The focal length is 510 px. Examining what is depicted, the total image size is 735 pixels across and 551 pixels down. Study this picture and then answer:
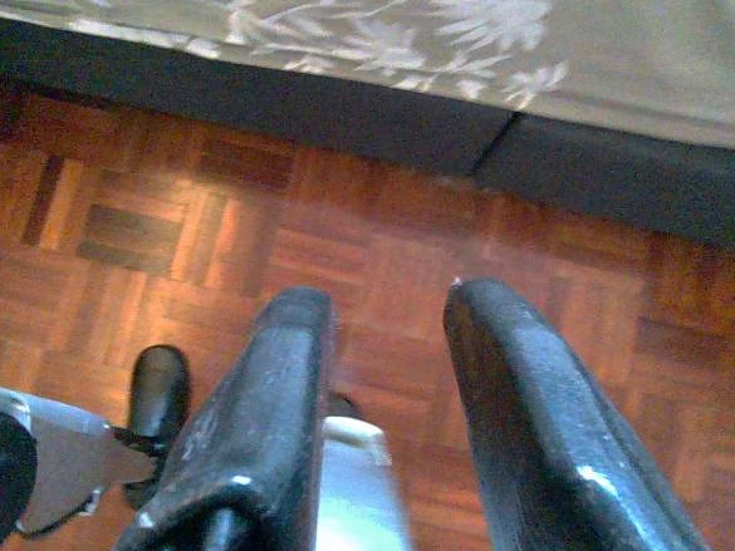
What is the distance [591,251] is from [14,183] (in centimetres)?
80.8

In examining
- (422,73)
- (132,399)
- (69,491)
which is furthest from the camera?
(132,399)

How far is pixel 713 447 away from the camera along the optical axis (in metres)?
0.718

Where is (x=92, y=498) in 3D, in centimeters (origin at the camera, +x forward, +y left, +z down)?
(43.6, 23.9, 19.4)

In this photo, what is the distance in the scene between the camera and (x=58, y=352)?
2.165ft

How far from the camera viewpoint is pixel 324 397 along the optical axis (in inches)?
2.74

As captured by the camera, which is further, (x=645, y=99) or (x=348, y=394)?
(x=348, y=394)

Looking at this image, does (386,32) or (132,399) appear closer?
(386,32)

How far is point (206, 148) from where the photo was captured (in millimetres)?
698

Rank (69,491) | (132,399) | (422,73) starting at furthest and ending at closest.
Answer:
(132,399) → (422,73) → (69,491)

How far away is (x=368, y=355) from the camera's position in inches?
27.19

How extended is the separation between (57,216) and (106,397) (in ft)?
0.825

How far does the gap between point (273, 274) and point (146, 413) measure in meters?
0.237

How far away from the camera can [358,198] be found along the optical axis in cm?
70.7

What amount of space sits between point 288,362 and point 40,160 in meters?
0.773

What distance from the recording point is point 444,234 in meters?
0.714

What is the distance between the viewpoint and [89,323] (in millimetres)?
666

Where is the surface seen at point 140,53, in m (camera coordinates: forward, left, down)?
(0.517, 0.235, -0.229)

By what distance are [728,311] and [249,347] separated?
0.871 meters

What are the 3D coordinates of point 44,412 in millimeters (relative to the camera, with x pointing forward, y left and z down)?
(350, 225, 95)

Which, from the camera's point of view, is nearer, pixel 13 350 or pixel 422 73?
pixel 422 73

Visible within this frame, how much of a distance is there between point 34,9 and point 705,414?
3.124 ft

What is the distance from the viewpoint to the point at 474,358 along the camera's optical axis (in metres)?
0.084
